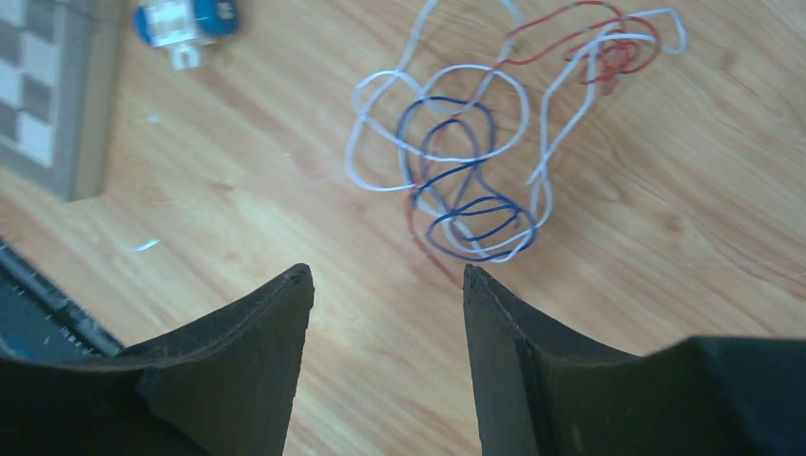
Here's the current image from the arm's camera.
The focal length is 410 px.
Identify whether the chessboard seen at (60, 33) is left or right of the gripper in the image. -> Left, as far as I can tell.
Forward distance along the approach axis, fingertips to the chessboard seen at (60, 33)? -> Close to 7.7 inches.
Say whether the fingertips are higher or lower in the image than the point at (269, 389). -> In the image, the fingertips appear higher than the point at (269, 389).
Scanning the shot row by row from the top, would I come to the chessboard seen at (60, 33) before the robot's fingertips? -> Yes.
